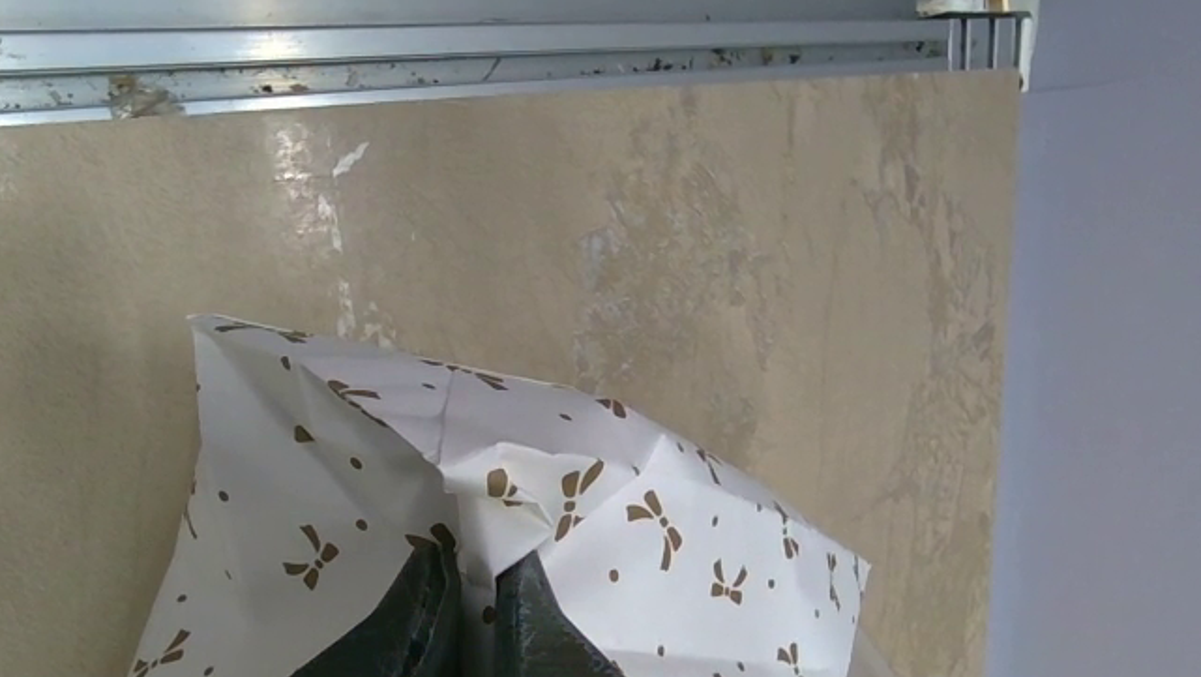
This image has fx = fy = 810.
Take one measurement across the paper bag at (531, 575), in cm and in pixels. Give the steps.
True size ≈ 18.1 cm
Endpoints: (185, 511), (854, 636)
Size in pixels = √((854 − 185)² + (636 − 511)²) = 681 px
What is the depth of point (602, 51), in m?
0.321
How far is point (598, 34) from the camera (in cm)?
32.0
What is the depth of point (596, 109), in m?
0.296
